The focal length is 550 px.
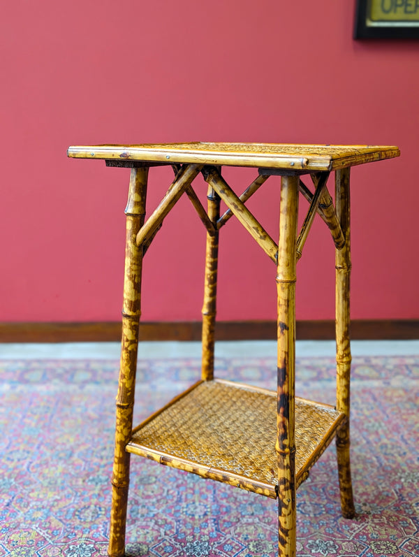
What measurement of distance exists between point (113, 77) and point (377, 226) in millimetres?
1467

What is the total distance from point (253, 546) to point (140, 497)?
1.34 feet

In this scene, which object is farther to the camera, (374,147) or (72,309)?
(72,309)

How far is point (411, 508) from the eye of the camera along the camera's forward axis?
66.9 inches

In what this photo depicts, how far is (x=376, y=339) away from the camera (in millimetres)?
2883

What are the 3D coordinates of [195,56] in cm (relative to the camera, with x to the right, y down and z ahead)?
(-6, -103, 254)

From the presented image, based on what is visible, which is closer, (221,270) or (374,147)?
(374,147)

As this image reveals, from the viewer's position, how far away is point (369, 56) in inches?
101

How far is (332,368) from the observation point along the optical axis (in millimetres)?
2631

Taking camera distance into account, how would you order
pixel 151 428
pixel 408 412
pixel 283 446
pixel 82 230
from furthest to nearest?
pixel 82 230 → pixel 408 412 → pixel 151 428 → pixel 283 446

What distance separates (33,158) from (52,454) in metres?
1.42

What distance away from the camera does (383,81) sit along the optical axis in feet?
8.48

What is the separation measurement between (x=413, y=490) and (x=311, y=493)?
33 cm

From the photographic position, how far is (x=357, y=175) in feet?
8.74

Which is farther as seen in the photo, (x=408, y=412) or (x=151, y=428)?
(x=408, y=412)

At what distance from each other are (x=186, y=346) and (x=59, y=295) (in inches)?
27.5

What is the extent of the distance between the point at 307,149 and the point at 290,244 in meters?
0.30

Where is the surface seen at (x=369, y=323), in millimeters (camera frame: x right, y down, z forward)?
(833, 233, 2859)

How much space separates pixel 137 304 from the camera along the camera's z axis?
4.47ft

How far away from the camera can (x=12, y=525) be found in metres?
1.62

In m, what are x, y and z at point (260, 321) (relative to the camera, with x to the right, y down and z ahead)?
(0.27, 0.23, 2.85)

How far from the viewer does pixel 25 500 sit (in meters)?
1.73

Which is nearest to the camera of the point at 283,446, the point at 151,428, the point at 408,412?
the point at 283,446
